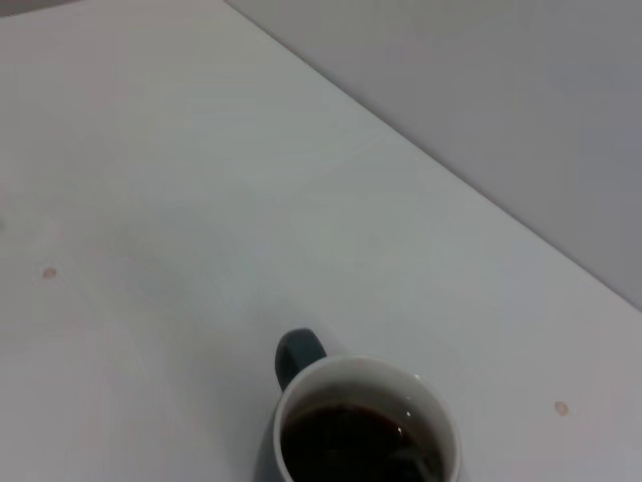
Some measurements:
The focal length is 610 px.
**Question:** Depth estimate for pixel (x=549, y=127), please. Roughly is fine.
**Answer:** Roughly 41cm.

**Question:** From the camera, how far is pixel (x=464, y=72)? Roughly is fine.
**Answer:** Roughly 45cm.

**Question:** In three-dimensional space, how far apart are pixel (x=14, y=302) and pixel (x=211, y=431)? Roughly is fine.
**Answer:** Roughly 15cm.

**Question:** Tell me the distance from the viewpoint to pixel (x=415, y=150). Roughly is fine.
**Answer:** Roughly 53cm.

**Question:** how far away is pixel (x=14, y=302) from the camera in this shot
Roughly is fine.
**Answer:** Roughly 37cm.

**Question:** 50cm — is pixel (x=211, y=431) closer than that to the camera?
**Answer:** Yes.

